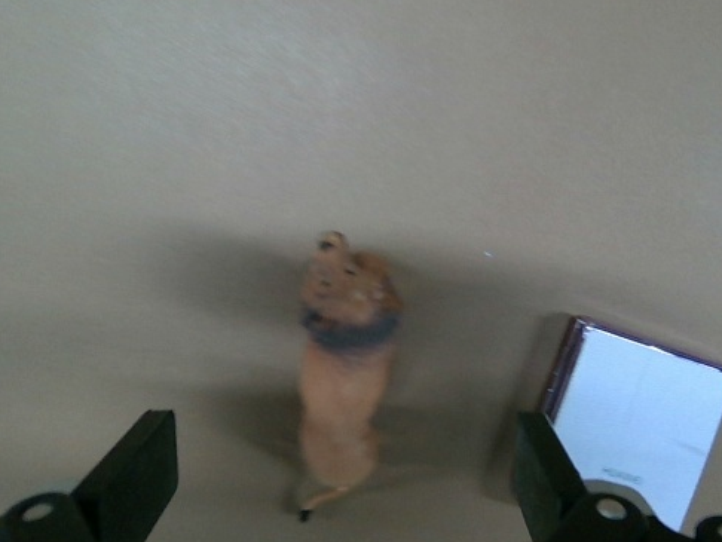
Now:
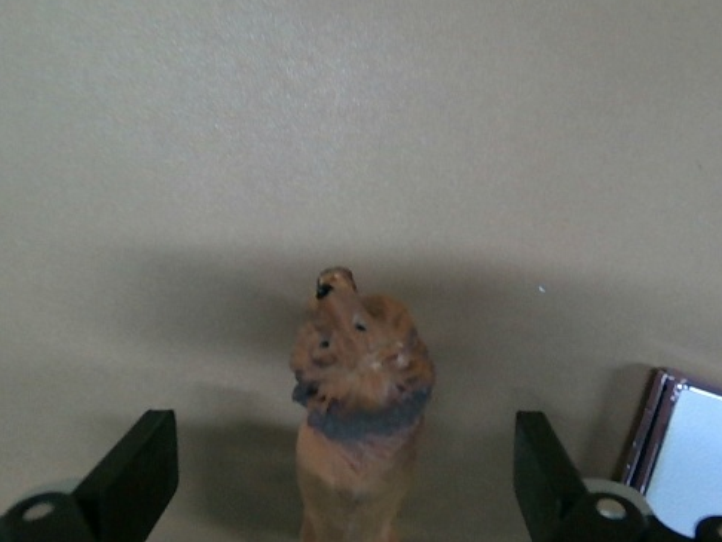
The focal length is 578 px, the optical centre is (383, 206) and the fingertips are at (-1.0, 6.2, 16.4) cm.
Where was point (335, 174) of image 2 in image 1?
[327, 161]
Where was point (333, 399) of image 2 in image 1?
[328, 319]
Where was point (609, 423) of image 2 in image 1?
[537, 358]
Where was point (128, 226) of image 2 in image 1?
[163, 199]
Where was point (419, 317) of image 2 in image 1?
[392, 270]
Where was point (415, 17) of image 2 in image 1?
[393, 39]
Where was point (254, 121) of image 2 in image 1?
[265, 118]
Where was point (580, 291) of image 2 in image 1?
[517, 256]
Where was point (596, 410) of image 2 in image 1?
[526, 348]
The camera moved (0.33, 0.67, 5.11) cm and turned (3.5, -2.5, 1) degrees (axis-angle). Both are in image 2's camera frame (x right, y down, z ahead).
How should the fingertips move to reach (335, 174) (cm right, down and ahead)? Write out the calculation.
Same point in image 1: (327, 161)
Lens distortion: small
With the camera's turn undone = (327, 161) rotated by (-3.5, 2.5, -1) degrees = (352, 197)
Shift in y = 197 − 174 = 23 px
Pixels from centre = 197 − 206 = -9 px
Depth = (focal length × move down − pixels from centre × move ahead) ÷ shift = (578 × 0.67 − (-9) × 5.11) ÷ 23 = (387.26 − (-45.99)) ÷ 23 = 433.25 ÷ 23 = 18.8 cm
Right of the camera = (x − centre x) × depth ÷ focal length = (335 − 383) × 18.8 ÷ 578 = -1.6 cm
Down from the camera = (y − centre y) × depth ÷ focal length = (174 − 206) × 18.8 ÷ 578 = -1.0 cm
From the fingertips = (right, down, depth) − fingertips = (-1.6, -1.0, 18.8) − (-1.0, 6.2, 16.4) = (-0.6, -7.2, 2.4) cm
Between the fingers? no
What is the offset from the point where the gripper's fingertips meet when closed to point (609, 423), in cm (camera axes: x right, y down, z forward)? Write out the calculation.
Same point in image 1: (537, 358)
Lens distortion: small
With the camera's turn undone = (537, 358) rotated by (-3.5, 2.5, -1) degrees = (570, 396)
Shift in x = 570 − 609 = -39 px
Pixels from centre = 570 − 383 = 187 px
Depth = (focal length × move right − pixels from centre × move ahead) ÷ shift = (578 × 0.33 − 187 × 5.11) ÷ (-39) = (190.74 − 955.57) ÷ (-39) = -764.83 ÷ (-39) = 19.6 cm
Right of the camera = (x − centre x) × depth ÷ focal length = (609 − 383) × 19.6 ÷ 578 = 7.7 cm
Down from the camera = (y − centre y) × depth ÷ focal length = (423 − 206) × 19.6 ÷ 578 = 7.4 cm
From the fingertips = (right, down, depth) − fingertips = (7.7, 7.4, 19.6) − (-1.0, 6.2, 16.4) = (8.7, 1.2, 3.2) cm
Between the fingers? no
